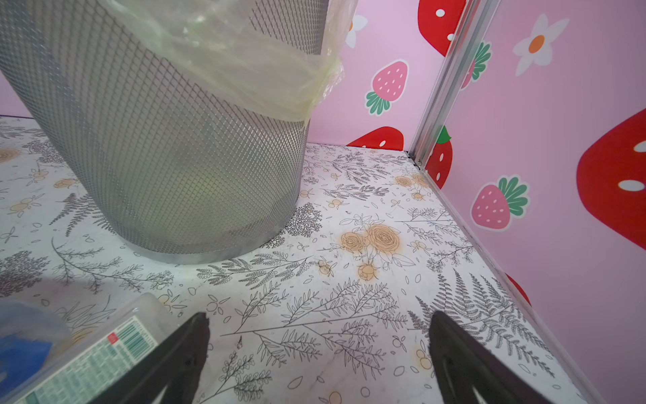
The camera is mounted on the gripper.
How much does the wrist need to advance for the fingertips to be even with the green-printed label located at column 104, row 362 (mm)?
28 millimeters
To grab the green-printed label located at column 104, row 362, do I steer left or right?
left
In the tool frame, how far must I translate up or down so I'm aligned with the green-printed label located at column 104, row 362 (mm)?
75 millimeters down
